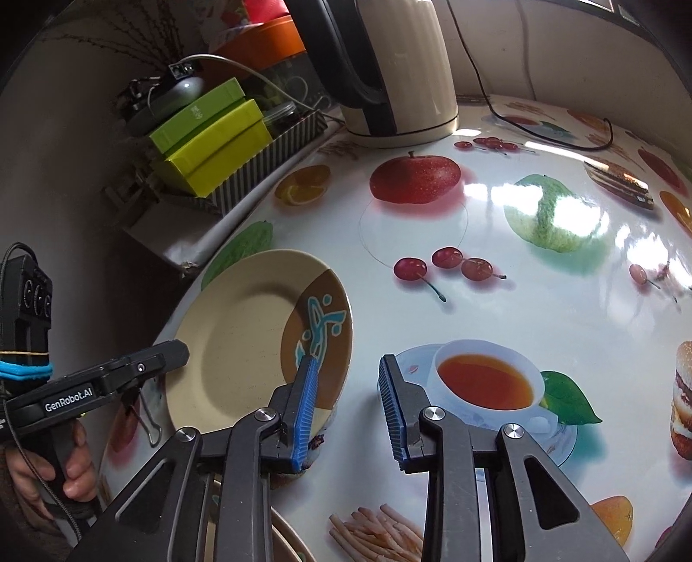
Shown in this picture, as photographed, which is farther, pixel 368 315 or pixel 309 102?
pixel 309 102

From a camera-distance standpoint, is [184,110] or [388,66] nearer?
[388,66]

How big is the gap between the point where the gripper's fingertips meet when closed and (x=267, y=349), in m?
0.056

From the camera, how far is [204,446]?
6.2 cm

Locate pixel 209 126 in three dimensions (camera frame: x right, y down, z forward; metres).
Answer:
(-0.188, -0.230, 0.277)

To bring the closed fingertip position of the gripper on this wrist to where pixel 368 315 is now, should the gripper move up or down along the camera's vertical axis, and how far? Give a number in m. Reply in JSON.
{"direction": "up", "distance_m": 0.023}

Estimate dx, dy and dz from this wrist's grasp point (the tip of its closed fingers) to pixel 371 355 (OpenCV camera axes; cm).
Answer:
(1.3, -0.3, 1.2)

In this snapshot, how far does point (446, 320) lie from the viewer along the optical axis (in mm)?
137

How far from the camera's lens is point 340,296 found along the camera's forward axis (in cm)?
14.4

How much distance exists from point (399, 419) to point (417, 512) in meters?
0.065

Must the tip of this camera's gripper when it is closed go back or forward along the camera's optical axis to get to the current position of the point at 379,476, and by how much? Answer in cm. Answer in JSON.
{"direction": "back", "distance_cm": 2.5}

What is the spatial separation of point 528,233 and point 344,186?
0.544ft

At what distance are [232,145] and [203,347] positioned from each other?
281 millimetres

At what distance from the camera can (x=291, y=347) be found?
0.149 m

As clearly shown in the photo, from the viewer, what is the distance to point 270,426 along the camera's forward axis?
72 mm

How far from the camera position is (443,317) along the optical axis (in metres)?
0.139

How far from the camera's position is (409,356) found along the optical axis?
13.4 cm

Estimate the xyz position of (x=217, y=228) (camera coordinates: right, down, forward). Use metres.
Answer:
(-0.159, -0.080, 0.295)

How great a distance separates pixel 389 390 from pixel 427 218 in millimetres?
134

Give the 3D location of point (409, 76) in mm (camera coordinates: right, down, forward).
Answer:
(62, -210, 188)

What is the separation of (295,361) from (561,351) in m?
0.147

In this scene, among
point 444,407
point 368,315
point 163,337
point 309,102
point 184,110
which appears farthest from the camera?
point 309,102

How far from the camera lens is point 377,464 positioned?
108 mm

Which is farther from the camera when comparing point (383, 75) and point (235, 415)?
point (383, 75)

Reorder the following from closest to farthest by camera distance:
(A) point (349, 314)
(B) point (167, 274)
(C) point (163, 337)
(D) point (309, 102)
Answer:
(A) point (349, 314) → (C) point (163, 337) → (D) point (309, 102) → (B) point (167, 274)

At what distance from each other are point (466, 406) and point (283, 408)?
3.33 inches

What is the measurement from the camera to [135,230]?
20.12 inches
